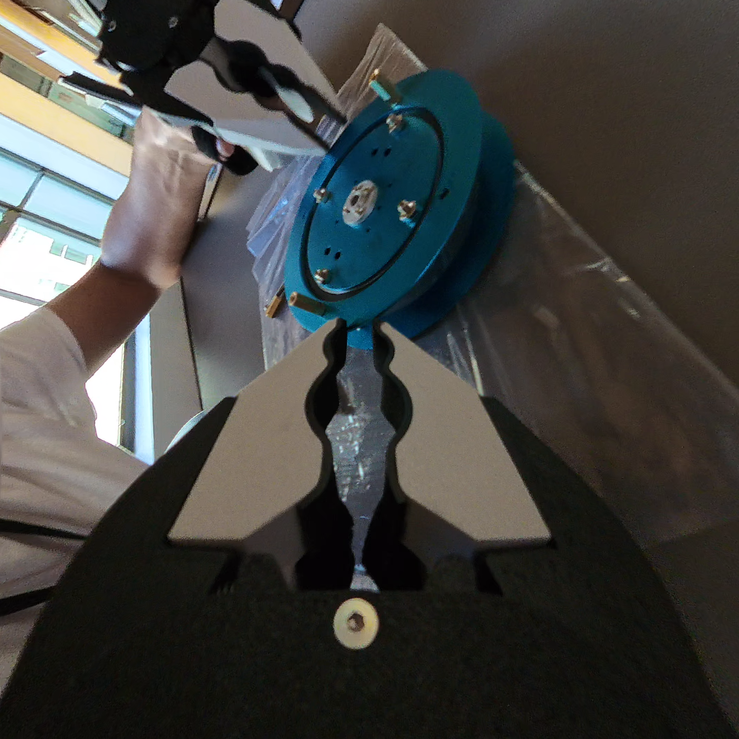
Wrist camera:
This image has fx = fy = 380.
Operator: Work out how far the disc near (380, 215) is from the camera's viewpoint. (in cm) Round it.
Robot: 15 cm
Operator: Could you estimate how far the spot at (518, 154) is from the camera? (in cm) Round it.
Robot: 14 cm
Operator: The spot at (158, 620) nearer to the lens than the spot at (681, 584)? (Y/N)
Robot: Y
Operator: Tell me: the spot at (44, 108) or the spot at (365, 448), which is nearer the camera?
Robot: the spot at (365, 448)
